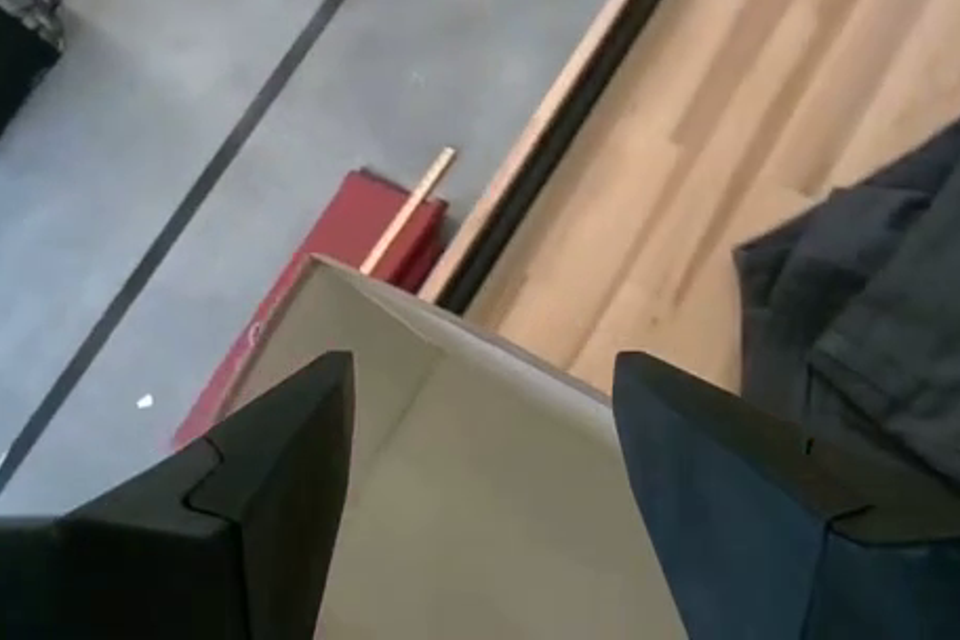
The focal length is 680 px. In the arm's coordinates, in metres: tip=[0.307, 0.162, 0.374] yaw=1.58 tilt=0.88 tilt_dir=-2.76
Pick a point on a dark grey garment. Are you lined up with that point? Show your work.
Dark grey garment: at (921, 291)
Where the gripper would land if lowered straight down: (694, 542)
Gap right in the image ≈ 0.145 m
Gap up in the image ≈ 0.124 m
Image right, in the arm's axes = (cos(yaw), sin(yaw)) = (cos(1.58), sin(1.58)) = (-0.009, 1.000)
Image up, in the arm's axes = (-sin(yaw), cos(yaw)) = (-1.000, -0.009)
Move = gap right · image right + gap up · image up = 0.145 · (-0.009, 1.000) + 0.124 · (-1.000, -0.009) = (-0.125, 0.144) m
Goal = tip + move = (0.307, 0.162) + (-0.125, 0.144) = (0.182, 0.306) m
Length of the move = √((-0.125)² + 0.144²) = 0.191 m
Lined up (within 0.02 m)? 0.191 ≥ 0.02, so no
